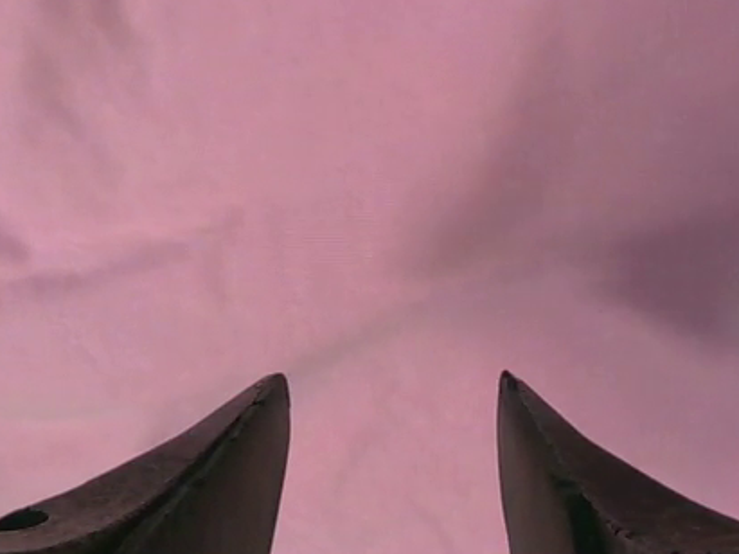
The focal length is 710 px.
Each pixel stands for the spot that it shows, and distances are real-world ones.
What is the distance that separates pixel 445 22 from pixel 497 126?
0.087ft

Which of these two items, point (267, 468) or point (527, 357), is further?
point (527, 357)

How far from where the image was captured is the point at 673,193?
0.506 ft

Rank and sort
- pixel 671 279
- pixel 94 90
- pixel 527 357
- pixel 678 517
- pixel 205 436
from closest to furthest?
pixel 678 517 < pixel 205 436 < pixel 671 279 < pixel 527 357 < pixel 94 90

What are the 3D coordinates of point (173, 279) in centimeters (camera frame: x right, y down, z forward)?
(-6.3, 0.1, 23.4)

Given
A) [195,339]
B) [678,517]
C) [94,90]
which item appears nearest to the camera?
[678,517]

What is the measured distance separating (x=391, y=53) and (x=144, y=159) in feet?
0.294

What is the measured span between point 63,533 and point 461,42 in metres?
0.133

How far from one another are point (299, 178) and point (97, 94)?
72 millimetres

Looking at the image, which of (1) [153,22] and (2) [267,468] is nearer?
(2) [267,468]

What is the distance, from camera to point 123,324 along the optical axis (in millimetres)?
254

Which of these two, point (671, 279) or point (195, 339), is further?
point (195, 339)

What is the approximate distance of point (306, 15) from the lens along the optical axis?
0.589ft

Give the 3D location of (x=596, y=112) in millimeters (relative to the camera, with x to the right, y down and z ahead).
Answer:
(51, -37, 156)

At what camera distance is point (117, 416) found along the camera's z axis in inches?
10.83

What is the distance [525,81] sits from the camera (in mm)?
161

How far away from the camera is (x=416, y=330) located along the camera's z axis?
0.652 ft

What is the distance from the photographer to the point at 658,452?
178 mm

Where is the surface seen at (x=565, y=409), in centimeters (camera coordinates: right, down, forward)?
(5.3, 3.6, 18.6)

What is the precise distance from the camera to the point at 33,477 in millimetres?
320

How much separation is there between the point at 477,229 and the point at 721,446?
0.082m

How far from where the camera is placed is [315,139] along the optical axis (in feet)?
0.628

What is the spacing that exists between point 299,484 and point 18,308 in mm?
129
